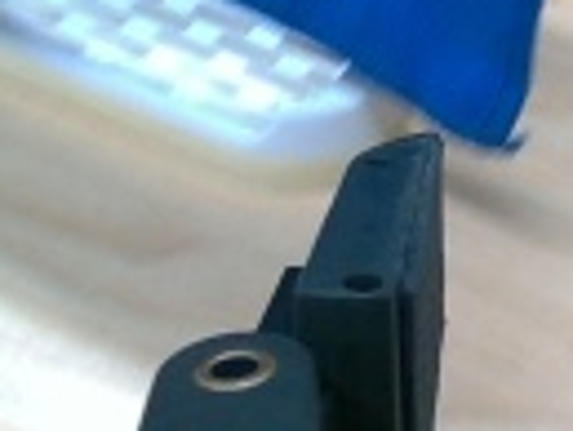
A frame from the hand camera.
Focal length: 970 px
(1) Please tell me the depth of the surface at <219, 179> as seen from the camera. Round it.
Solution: 10 in
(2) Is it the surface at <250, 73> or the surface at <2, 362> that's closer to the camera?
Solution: the surface at <2, 362>
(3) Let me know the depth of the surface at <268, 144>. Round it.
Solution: 10 in
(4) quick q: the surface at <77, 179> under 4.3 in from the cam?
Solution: no
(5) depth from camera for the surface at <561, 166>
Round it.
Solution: 10 in
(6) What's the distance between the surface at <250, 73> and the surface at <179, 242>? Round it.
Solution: 2 in
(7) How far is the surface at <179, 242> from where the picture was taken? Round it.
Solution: 10 in
